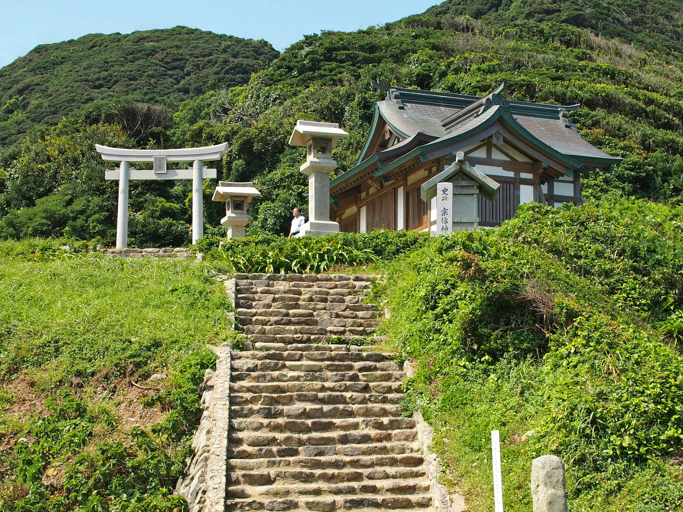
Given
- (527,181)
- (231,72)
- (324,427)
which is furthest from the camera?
(231,72)

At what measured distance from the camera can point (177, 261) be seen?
18.8 m

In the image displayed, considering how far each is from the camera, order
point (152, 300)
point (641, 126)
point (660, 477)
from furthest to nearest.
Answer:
point (641, 126) > point (152, 300) > point (660, 477)

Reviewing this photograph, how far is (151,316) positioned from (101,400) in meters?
2.61

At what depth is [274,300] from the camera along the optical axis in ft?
53.6

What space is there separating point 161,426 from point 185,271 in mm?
6710

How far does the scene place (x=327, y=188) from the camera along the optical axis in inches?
893

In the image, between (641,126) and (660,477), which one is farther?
(641,126)

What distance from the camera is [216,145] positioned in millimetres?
28188

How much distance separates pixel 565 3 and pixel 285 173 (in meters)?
50.2

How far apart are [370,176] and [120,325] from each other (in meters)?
13.8

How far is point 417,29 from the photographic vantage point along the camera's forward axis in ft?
211

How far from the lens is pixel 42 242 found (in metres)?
21.6

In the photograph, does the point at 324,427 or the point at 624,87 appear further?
the point at 624,87

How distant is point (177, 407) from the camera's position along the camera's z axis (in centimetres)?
1172

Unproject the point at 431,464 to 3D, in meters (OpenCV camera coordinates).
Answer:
(1.32, 3.06, 10.87)

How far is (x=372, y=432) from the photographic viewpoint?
1171 centimetres

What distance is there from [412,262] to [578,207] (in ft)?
12.3

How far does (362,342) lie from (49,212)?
2146 centimetres

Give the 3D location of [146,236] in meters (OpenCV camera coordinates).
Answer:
(-8.25, -0.81, 31.81)

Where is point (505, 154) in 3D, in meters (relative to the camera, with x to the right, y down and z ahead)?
(5.27, -3.26, 24.23)

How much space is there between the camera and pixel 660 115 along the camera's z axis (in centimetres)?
4508

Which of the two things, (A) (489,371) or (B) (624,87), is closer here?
(A) (489,371)
